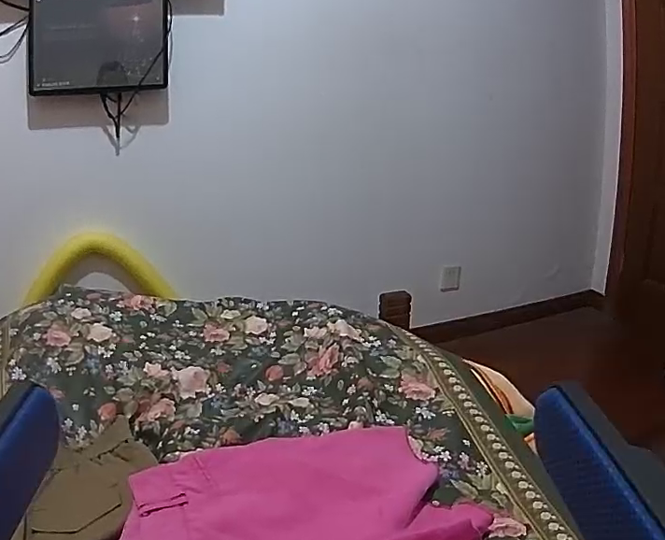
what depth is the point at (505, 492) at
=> approx. 57.5 centimeters
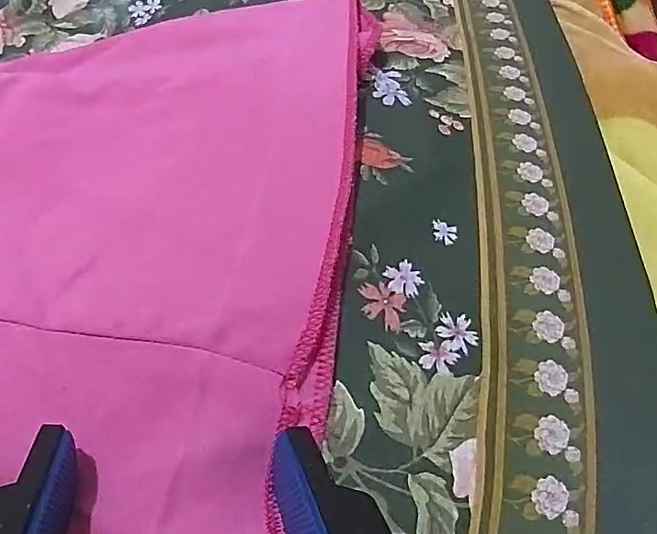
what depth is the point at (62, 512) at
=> approx. 8.8 centimeters
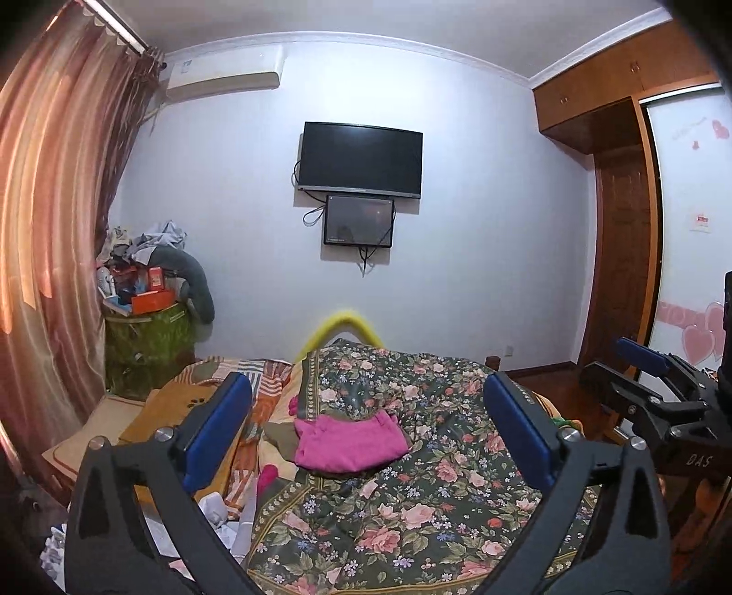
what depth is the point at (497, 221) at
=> approx. 177.4 centimeters
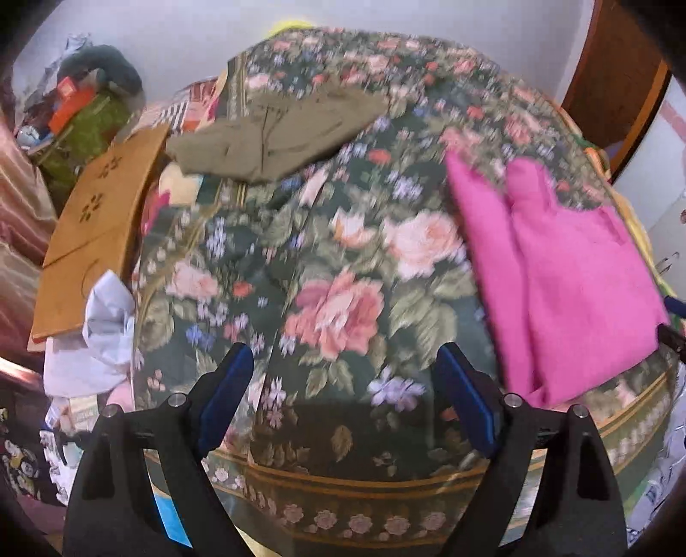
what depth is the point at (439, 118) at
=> approx. 27.4 centimeters
